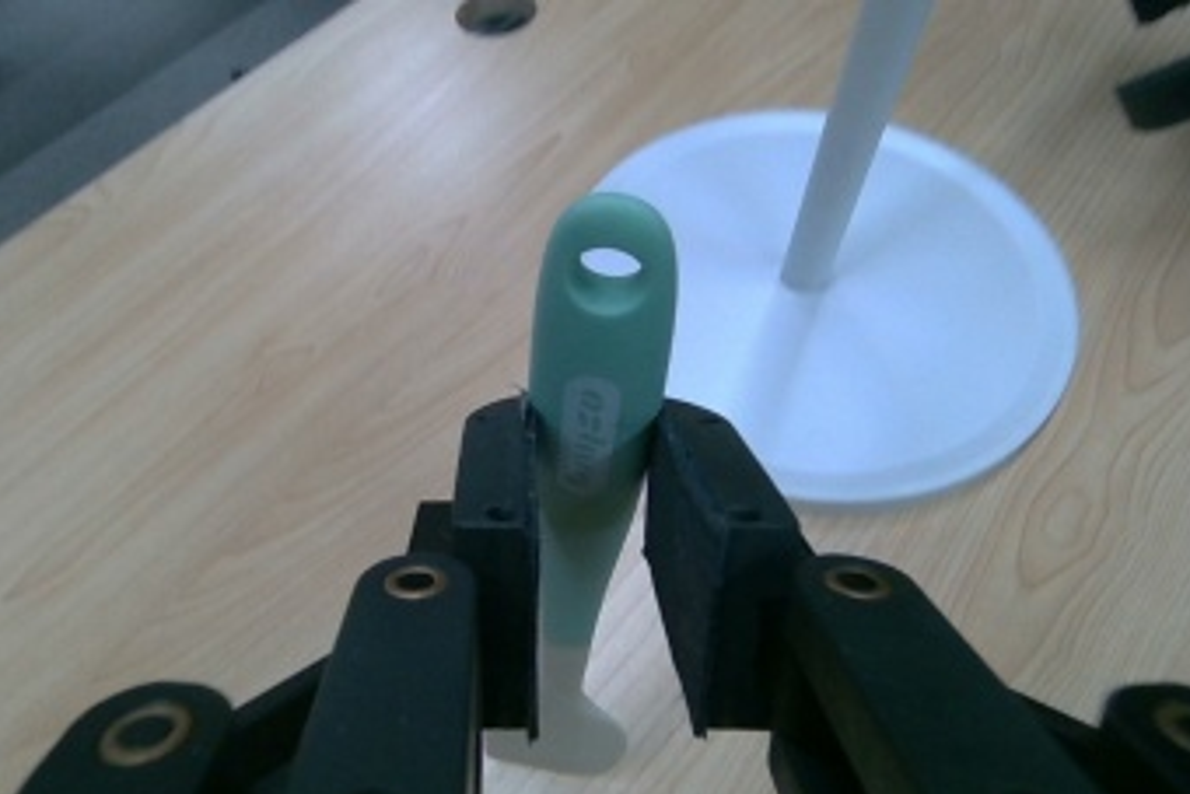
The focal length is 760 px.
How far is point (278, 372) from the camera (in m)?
0.34
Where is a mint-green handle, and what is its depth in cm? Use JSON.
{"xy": [603, 316], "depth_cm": 9.1}
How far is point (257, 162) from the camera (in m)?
0.41
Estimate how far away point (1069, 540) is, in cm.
26.2
